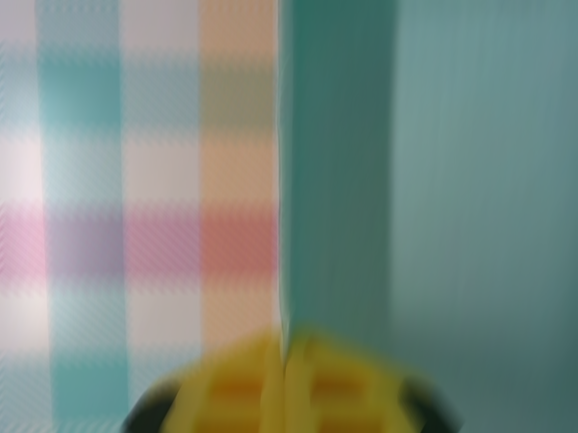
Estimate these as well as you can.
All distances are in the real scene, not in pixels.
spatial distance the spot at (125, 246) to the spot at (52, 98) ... 18.6 centimeters.
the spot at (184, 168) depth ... 41.7 centimeters.
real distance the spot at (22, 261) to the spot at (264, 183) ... 29.5 centimeters.
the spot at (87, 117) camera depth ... 40.2 centimeters.
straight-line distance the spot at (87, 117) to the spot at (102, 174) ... 6.6 centimeters.
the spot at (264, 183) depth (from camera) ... 42.7 centimeters.
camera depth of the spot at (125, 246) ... 41.7 centimeters.
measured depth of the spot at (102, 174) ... 40.9 centimeters.
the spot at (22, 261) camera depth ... 40.7 centimeters.
